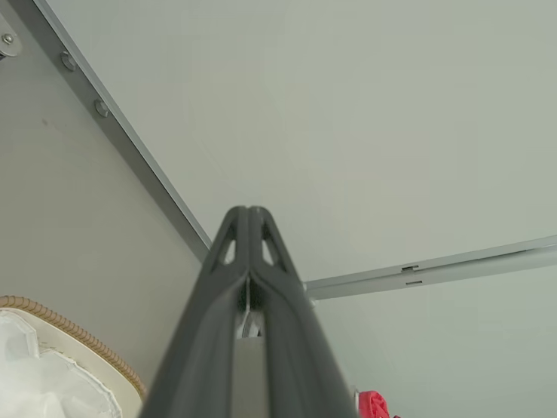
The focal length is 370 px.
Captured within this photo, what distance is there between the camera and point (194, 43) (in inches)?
22.17

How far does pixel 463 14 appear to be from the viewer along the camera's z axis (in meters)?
0.519

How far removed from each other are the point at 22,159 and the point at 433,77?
25.57 inches

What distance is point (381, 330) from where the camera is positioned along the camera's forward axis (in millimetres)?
1016

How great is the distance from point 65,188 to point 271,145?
37.2 cm

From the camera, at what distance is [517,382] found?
1111 mm

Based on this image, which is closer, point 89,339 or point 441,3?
point 89,339

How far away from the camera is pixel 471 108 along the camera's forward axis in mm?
608

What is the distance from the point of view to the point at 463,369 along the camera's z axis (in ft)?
3.585

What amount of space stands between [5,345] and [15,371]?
5.5 centimetres

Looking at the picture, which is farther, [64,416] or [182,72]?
[182,72]

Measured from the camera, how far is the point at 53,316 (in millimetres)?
364

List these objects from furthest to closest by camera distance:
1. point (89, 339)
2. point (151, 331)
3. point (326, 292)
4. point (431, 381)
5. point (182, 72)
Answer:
point (431, 381), point (326, 292), point (151, 331), point (182, 72), point (89, 339)

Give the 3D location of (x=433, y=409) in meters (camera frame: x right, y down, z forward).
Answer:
(0.509, 0.662, 1.268)

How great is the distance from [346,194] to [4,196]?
586mm

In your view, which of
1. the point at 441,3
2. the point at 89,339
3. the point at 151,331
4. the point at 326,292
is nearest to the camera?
the point at 89,339

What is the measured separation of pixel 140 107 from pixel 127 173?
0.166 meters

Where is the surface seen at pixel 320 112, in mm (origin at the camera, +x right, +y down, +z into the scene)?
(72, -165, 628)

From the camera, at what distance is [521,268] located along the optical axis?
82.9 cm

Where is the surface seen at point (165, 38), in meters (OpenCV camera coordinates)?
(-0.179, -0.274, 0.559)

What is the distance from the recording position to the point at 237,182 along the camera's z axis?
737 millimetres

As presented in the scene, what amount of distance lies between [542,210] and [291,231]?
0.475 metres

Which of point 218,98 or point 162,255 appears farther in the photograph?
point 162,255
